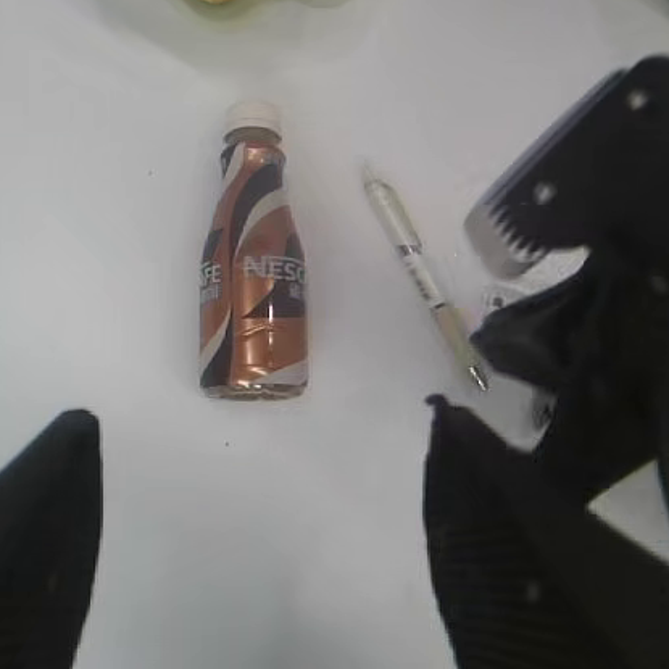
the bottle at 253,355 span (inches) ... 6
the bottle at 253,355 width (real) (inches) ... 2
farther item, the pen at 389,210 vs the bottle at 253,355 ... pen
